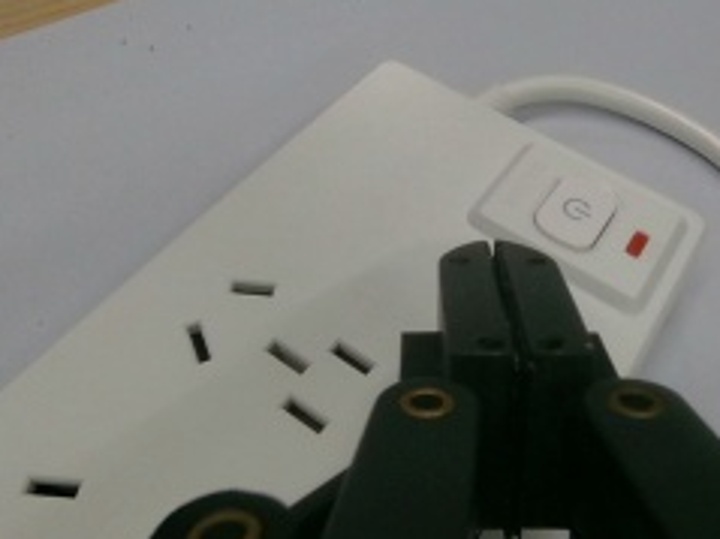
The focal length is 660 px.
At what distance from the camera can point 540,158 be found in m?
0.138

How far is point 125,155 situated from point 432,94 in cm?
8.1

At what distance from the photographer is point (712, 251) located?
15.5 centimetres

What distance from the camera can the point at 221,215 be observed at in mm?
132

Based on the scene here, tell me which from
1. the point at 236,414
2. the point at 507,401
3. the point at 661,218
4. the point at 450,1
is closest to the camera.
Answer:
the point at 507,401

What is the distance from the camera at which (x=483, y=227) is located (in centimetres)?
12.9

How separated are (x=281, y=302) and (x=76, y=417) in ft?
0.123

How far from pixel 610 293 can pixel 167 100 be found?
5.13 inches

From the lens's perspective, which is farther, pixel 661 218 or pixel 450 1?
pixel 450 1

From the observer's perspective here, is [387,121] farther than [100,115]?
No

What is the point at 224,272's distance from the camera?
0.409 feet

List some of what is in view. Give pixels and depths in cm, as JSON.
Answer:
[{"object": "power strip", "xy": [281, 353], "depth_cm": 11.6}, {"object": "small red indicator light", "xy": [637, 245], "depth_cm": 12.5}]

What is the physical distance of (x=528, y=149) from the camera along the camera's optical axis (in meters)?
0.140

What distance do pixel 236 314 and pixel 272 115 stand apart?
0.081 m

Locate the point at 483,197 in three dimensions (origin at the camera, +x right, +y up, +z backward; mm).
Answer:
(26, 15, -134)

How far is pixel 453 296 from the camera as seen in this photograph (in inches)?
3.51

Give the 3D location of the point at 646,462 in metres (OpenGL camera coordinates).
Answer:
(0.028, -0.019, -0.061)

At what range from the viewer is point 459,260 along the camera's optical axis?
10.6cm
